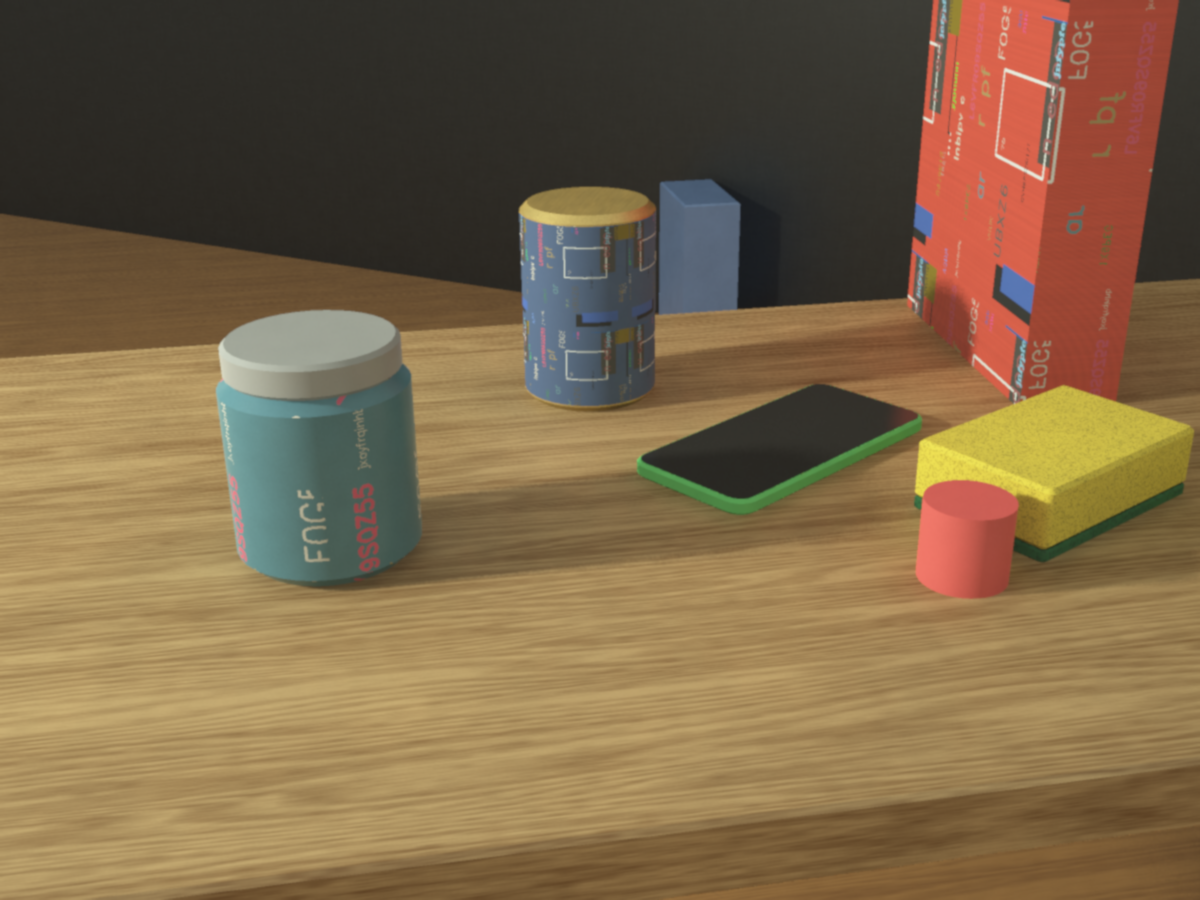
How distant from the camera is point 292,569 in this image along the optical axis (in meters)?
0.557

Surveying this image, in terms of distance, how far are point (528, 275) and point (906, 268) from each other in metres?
2.436

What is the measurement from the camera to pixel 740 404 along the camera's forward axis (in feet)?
2.456

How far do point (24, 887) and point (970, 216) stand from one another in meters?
0.612

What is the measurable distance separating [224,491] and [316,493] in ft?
0.424

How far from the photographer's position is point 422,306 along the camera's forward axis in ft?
11.295

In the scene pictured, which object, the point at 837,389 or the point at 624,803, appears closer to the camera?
the point at 624,803

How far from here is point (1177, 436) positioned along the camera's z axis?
61.7 centimetres

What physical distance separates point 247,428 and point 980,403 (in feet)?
1.348

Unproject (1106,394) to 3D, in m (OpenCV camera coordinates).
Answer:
(0.279, -0.031, 0.739)

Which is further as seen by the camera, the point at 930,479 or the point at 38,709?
the point at 930,479

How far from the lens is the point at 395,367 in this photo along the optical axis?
553 millimetres

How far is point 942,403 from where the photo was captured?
2.451ft

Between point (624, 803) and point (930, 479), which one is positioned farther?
point (930, 479)

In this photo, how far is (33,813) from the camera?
43.2 centimetres

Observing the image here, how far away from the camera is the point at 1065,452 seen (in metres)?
0.599

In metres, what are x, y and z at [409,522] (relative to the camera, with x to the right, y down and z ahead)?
(-0.082, 0.031, 0.576)

